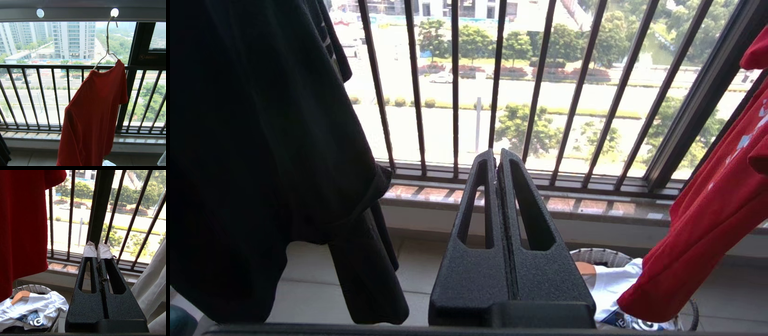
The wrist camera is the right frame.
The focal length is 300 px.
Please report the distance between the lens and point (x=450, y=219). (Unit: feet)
4.1
